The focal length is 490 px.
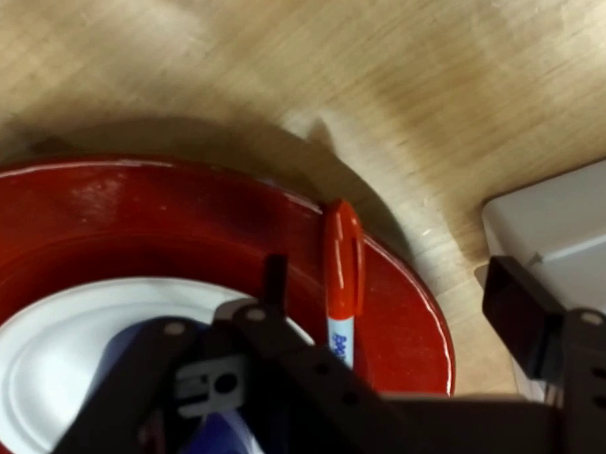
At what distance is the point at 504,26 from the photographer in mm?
153

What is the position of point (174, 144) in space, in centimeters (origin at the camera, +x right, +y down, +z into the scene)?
(-4.4, -2.8, 16.6)

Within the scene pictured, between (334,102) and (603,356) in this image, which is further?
(334,102)

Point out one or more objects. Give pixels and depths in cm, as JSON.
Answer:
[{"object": "red cap", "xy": [344, 261], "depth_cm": 16.4}, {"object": "red plate", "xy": [75, 195], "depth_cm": 15.2}]

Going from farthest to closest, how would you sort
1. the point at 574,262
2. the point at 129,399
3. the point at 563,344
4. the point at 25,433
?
1. the point at 25,433
2. the point at 574,262
3. the point at 563,344
4. the point at 129,399

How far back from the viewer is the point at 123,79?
152mm

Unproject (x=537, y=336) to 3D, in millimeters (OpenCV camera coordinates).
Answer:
(63, 30, 132)

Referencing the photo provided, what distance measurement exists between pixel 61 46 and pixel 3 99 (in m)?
0.027

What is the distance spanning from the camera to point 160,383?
0.095m

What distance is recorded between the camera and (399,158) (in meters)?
0.176

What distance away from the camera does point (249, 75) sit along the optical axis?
155mm

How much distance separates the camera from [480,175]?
0.183 metres

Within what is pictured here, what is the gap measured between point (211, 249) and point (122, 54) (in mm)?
69

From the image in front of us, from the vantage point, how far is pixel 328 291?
0.575 feet

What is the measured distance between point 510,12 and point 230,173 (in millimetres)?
99

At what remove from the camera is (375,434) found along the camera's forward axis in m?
0.075

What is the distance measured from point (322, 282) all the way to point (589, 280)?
0.086m
